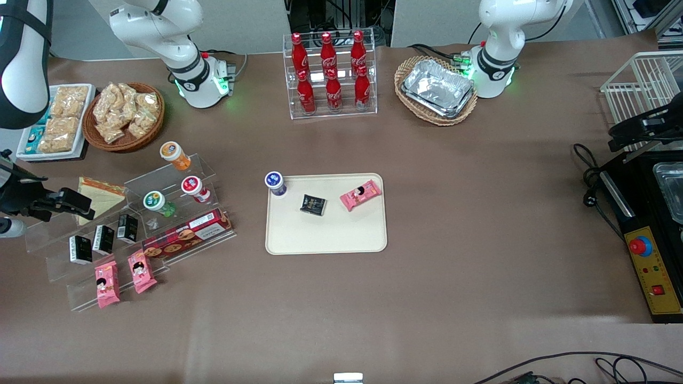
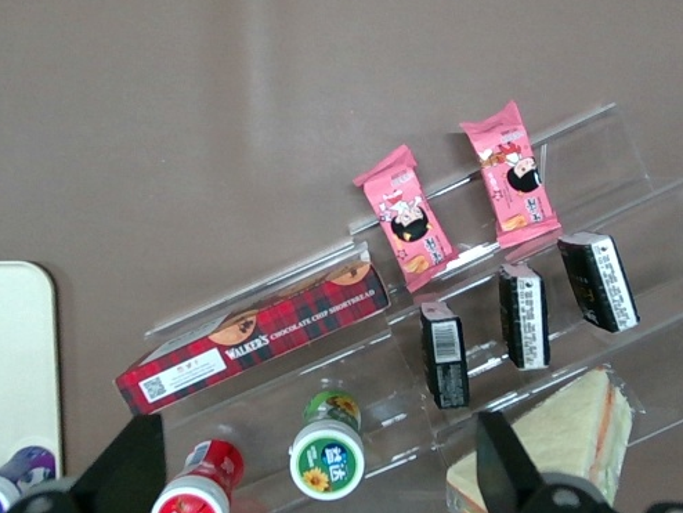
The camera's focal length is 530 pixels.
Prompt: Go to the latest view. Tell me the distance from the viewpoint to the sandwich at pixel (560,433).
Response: 36.9 centimeters

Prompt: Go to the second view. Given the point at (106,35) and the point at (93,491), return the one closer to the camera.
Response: the point at (93,491)

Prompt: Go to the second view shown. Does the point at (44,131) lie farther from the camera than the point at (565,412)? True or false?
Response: true

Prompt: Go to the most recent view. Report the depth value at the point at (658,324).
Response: 54.4 centimeters

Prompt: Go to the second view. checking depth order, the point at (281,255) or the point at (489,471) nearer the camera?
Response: the point at (489,471)

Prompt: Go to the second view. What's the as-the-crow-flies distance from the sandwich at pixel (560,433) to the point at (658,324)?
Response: 25.6 centimeters

